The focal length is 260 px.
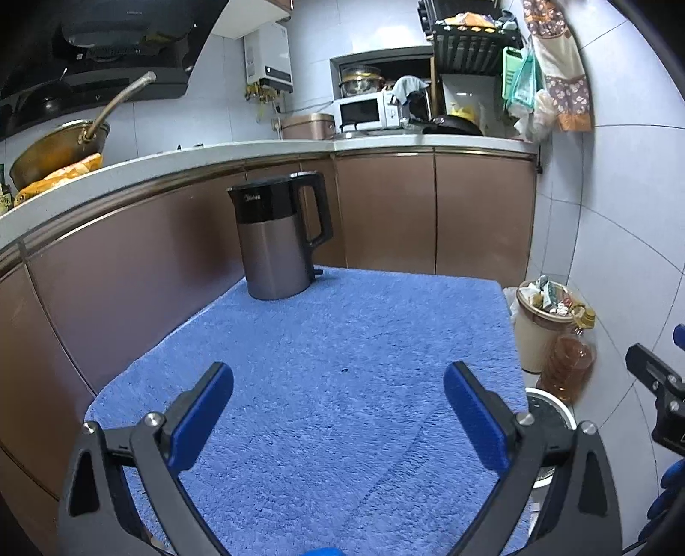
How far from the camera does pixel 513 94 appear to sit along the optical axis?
56.5 cm

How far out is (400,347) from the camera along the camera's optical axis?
0.359 meters

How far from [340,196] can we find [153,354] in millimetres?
1014

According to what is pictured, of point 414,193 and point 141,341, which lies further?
point 414,193

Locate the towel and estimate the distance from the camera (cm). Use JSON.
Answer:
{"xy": [343, 342], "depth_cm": 38.5}

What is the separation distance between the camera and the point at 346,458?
0.219 meters

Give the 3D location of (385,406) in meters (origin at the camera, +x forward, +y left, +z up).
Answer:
(0.273, -0.052, -0.133)

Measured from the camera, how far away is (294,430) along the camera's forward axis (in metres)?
0.255

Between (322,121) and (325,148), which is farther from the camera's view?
(322,121)

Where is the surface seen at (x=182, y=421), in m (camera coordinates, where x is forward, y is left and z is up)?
(0.065, 0.050, -0.043)

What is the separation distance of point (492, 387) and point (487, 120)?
1505mm

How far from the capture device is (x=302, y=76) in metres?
1.362

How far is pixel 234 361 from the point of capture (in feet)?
1.200

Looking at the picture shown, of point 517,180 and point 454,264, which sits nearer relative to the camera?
point 517,180

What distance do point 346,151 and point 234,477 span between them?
117.7 cm

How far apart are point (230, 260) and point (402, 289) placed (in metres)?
0.407

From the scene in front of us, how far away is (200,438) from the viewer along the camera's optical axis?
0.072m

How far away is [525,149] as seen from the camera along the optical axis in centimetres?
74.3
